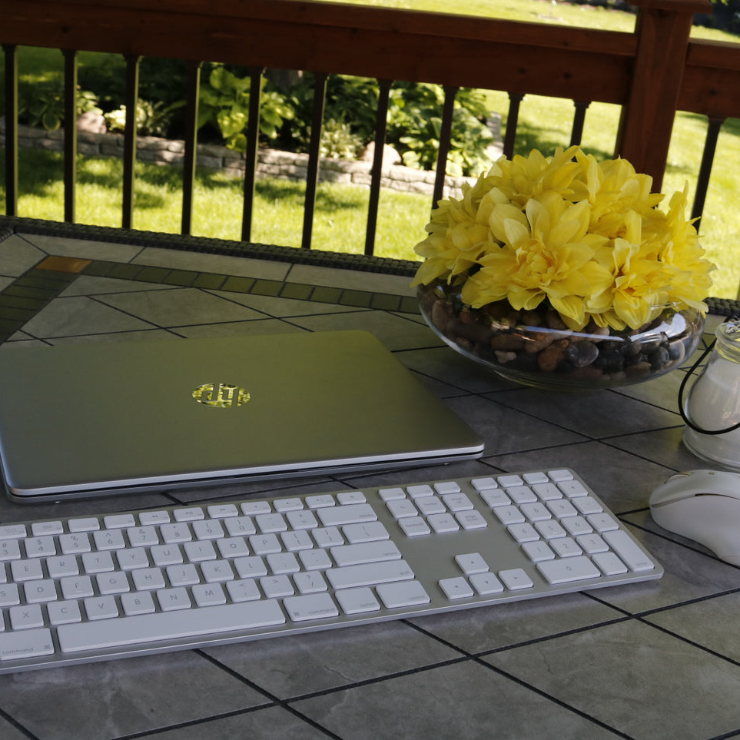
The length of the white keyboard key near 170,625 is about 12.1 centimeters.
From the look of it, the laptop lid near 210,411 is 96.1 centimeters from the camera.
The camera is separated from the white keyboard key near 170,625 by 76.2 centimeters.
